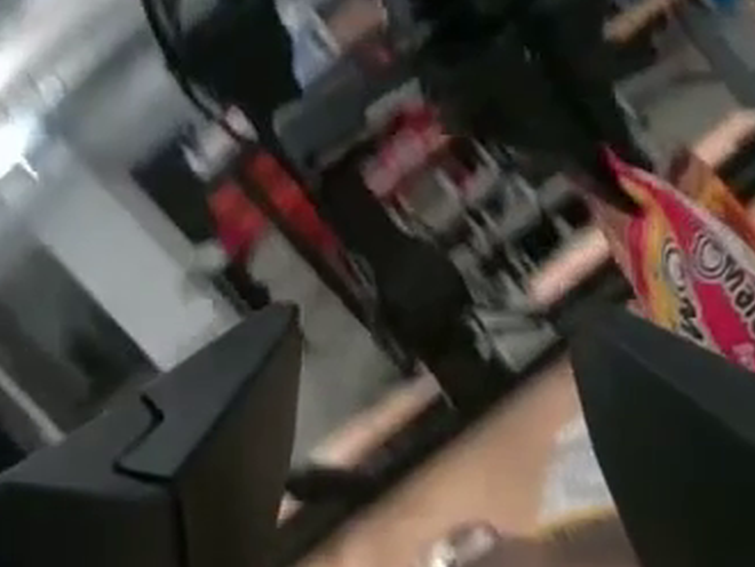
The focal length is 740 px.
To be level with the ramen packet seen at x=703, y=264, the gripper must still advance 9cm.
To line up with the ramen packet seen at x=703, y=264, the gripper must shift right.
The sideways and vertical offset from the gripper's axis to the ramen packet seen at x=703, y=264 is 9cm right and 3cm down.
